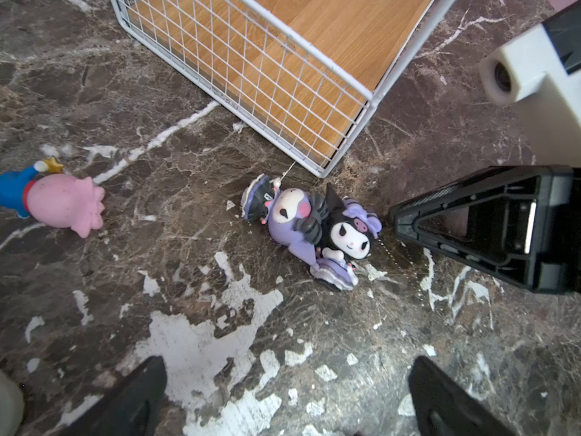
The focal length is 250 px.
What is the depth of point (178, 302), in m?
0.162
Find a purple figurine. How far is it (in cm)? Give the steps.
Position in the image: (351, 225)
Edge pixels: (322, 280), (356, 201)
Apparent size = √((356 − 322)² + (280 − 201)²) = 86 px
Actual size ≈ 5.3 cm
Depth = focal length × actual size ÷ apparent size = 250 × 5.3 ÷ 86 = 15.4 cm
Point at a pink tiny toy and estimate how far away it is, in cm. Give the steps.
Position in the image: (62, 199)
Edge pixels: (41, 222), (61, 164)
Apparent size = √((61 − 41)² + (222 − 164)²) = 61 px
Actual size ≈ 3.4 cm
Depth = focal length × actual size ÷ apparent size = 250 × 3.4 ÷ 61 = 13.9 cm
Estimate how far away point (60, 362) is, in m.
0.141
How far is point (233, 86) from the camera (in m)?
0.186
